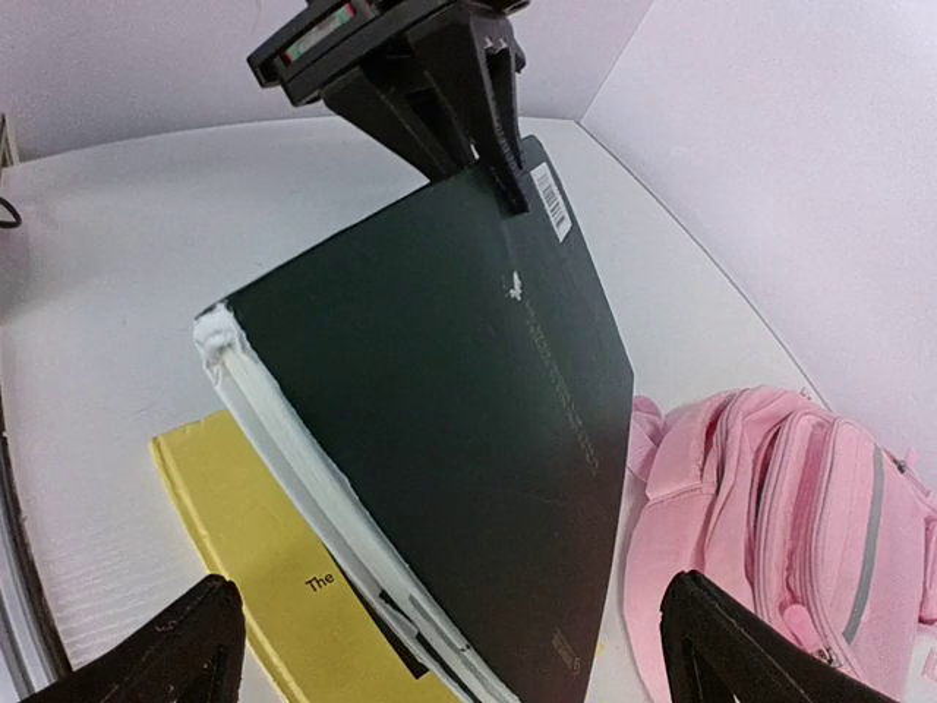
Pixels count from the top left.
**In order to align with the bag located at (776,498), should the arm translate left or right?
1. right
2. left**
1

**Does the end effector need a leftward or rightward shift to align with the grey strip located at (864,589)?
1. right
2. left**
1

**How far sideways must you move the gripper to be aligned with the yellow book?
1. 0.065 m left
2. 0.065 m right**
1

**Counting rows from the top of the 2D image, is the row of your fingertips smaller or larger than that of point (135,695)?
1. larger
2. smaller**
2

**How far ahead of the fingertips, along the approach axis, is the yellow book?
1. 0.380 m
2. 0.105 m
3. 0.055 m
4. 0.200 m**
3

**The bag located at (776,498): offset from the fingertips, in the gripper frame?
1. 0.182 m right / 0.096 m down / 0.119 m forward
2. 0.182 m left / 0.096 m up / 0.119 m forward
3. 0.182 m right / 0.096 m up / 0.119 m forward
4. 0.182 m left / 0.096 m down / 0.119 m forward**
1

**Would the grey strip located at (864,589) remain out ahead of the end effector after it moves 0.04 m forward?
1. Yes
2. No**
1

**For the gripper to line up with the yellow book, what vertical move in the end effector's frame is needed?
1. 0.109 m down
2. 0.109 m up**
1

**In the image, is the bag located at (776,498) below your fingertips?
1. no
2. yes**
1

